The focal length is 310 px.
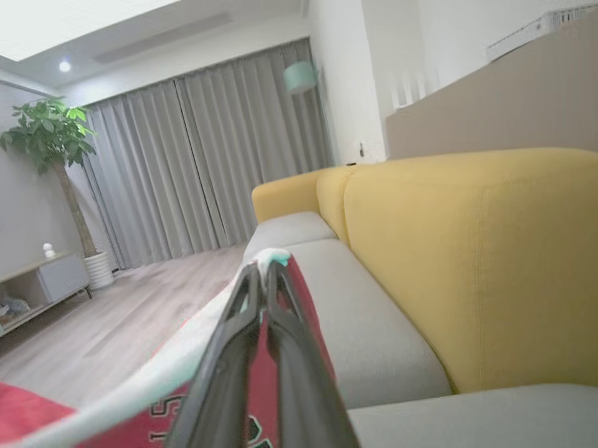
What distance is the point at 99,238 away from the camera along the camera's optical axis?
349.7cm

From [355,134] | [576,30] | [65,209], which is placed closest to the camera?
[576,30]

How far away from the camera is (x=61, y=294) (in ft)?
7.673

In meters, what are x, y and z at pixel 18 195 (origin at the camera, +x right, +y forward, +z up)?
(-2.580, 2.538, 0.277)

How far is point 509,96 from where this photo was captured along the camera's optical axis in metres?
0.816

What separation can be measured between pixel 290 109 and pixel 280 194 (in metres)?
1.262

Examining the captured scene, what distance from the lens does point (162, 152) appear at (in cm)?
358.2

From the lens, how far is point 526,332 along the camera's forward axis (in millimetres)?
526

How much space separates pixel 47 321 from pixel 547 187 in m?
3.212

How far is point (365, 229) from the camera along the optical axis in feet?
3.972

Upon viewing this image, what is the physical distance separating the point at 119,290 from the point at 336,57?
2798 millimetres

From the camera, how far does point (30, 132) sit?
2624 mm

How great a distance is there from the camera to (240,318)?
0.079m

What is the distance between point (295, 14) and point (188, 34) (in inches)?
44.89

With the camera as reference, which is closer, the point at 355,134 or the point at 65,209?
the point at 355,134

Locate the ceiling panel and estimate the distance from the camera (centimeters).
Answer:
[18, 25], 216.6 centimeters

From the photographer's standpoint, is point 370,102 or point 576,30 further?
point 370,102

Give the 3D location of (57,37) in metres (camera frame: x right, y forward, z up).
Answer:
(-2.085, 2.496, 1.634)
